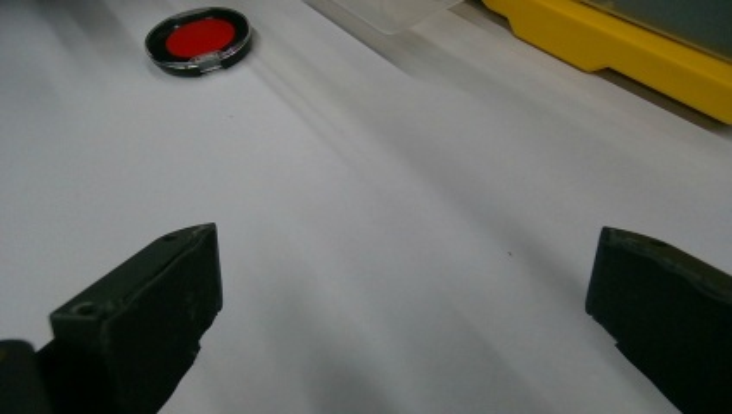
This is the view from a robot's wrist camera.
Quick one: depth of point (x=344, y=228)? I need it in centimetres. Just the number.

15

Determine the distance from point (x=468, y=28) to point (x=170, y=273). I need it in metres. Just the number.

0.23

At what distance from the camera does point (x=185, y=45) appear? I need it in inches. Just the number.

9

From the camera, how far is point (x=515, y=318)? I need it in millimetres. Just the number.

131

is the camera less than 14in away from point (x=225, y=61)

yes

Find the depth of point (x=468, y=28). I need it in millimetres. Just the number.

232

